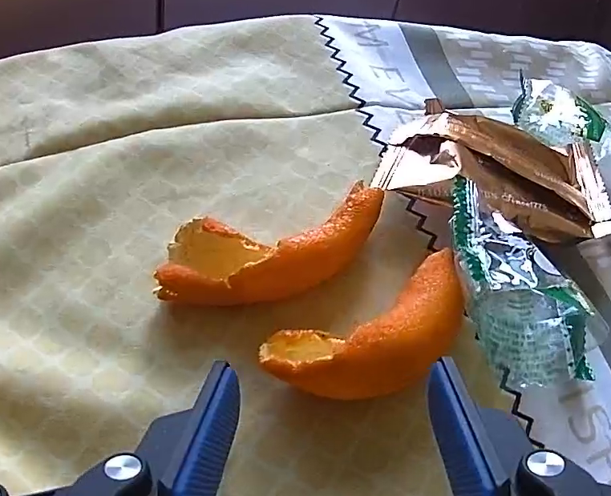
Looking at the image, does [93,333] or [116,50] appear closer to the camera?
[93,333]

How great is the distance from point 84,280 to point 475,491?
12.8cm

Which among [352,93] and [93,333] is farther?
[352,93]

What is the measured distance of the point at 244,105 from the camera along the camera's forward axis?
211mm

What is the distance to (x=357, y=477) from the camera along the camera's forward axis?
12.6 cm

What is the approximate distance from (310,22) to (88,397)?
219 mm

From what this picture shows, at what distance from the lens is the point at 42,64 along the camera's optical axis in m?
0.215

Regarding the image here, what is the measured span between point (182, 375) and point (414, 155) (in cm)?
11.7

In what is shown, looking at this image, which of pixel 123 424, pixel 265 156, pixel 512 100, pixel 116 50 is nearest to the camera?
pixel 123 424

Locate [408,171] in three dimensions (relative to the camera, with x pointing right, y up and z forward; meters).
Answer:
(0.038, 0.029, 0.181)

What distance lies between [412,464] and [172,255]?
95 mm

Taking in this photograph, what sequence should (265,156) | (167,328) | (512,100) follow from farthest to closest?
1. (512,100)
2. (265,156)
3. (167,328)

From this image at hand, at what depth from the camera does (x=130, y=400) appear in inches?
5.02

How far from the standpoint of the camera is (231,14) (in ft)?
1.637

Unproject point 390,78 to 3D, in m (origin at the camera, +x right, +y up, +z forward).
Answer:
(0.043, 0.088, 0.244)

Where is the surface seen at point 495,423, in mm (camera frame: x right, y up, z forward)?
(38, -36, 91)

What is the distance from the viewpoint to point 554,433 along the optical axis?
142 mm

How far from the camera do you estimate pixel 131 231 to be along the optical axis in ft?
0.536

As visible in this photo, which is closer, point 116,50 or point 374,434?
point 374,434

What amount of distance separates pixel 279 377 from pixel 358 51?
18.8 centimetres

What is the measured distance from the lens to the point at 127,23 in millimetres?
440

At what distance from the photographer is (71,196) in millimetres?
165
